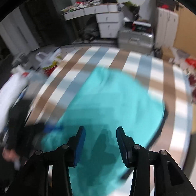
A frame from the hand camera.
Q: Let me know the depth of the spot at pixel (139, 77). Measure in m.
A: 0.313 meters
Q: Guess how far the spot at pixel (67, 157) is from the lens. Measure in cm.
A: 6.8 centimeters
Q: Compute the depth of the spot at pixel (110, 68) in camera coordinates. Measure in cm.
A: 35.9 centimeters
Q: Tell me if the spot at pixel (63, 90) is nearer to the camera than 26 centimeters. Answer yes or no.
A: no
